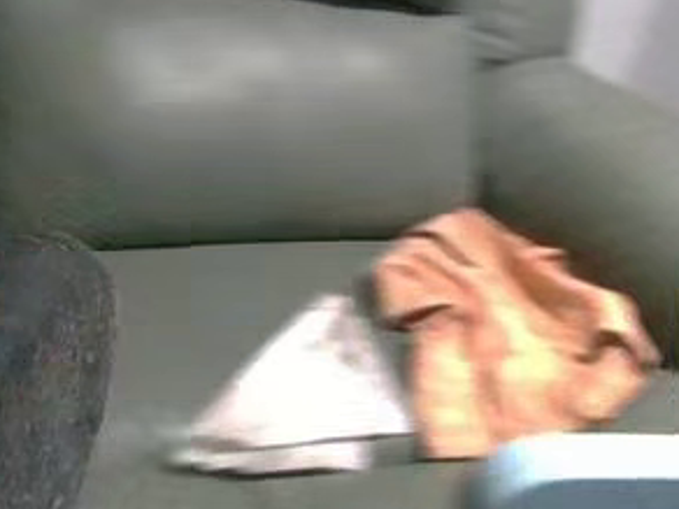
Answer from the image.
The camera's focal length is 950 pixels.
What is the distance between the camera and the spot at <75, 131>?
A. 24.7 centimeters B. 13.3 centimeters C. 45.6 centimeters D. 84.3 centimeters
D. 84.3 centimeters

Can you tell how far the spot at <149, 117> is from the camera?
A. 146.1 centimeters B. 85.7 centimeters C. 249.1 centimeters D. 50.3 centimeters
B. 85.7 centimeters

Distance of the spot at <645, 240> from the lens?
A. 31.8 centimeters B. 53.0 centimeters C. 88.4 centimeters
C. 88.4 centimeters

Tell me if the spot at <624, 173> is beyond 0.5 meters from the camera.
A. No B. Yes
B. Yes

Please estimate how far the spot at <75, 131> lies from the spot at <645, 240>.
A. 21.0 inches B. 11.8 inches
A. 21.0 inches

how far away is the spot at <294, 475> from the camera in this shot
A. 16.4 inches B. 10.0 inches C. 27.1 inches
C. 27.1 inches

